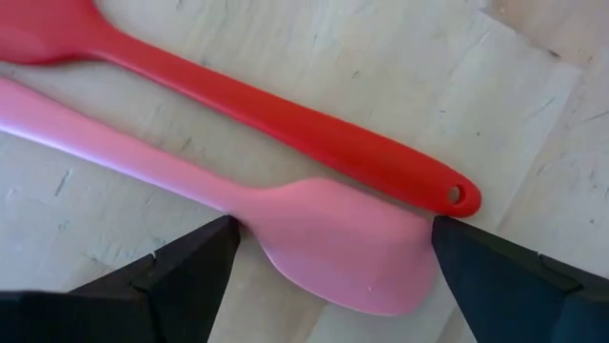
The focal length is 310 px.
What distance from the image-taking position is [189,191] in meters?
0.092

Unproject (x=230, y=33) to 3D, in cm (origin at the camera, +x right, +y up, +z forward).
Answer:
(-2.2, 4.1, 8.9)

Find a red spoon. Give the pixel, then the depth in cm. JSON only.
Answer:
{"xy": [284, 124], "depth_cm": 8.9}

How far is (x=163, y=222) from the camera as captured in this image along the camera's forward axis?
0.095 meters

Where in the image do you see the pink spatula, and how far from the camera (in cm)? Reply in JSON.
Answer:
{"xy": [343, 242], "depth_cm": 9.1}

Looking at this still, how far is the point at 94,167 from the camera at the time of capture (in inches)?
3.70

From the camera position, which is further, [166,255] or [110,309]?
[166,255]

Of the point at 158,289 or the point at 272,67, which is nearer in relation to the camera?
the point at 158,289

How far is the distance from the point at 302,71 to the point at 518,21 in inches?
2.49

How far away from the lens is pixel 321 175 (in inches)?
3.55

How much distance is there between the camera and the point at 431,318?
3.83 inches

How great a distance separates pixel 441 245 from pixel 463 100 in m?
0.043

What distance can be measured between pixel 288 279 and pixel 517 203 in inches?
2.87

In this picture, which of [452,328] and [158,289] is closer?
[158,289]

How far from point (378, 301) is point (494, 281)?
3.4 cm

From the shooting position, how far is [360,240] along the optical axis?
9.1cm

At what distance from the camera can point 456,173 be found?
8.9 centimetres

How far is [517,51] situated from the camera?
0.289ft

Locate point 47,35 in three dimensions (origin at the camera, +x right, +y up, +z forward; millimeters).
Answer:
(-74, 40, 87)
